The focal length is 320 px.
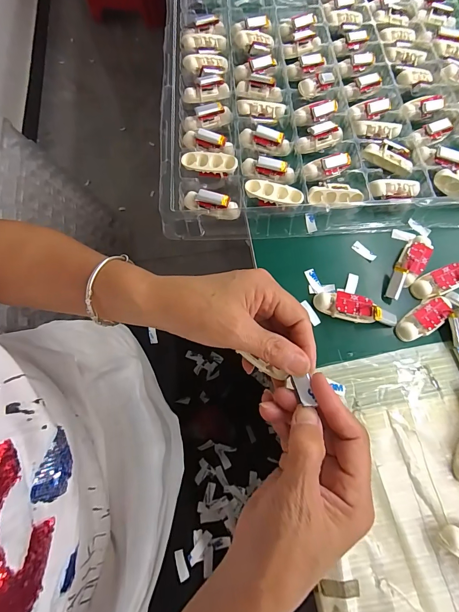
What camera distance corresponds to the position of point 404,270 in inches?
12.71

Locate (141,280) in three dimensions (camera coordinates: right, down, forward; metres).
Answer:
(-0.069, -0.025, 0.260)

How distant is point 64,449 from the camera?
10.66 inches

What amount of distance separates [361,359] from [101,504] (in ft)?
0.873

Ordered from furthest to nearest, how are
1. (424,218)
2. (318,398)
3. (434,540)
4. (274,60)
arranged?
1. (274,60)
2. (424,218)
3. (434,540)
4. (318,398)

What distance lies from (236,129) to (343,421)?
0.327 metres

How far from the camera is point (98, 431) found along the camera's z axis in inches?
13.50

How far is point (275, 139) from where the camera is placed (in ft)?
1.168

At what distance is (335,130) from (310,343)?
0.279 m

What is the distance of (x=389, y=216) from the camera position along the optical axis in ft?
1.158

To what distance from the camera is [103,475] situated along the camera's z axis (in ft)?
1.076

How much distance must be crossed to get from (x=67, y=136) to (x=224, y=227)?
1331 millimetres

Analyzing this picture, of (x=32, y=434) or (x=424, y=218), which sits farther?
(x=424, y=218)

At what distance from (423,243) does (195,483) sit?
0.396 metres

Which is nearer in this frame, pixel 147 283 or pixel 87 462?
pixel 147 283

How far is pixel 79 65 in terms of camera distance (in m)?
1.424

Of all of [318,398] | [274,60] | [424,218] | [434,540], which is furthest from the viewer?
[274,60]

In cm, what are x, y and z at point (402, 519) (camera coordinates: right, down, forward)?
(14.4, 16.8, 29.4)

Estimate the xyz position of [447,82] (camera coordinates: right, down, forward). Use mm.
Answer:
(292, -302, 373)

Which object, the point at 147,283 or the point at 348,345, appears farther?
the point at 348,345

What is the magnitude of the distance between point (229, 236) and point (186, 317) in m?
0.151

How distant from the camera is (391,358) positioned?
0.323 m

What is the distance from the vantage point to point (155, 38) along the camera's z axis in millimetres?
1386
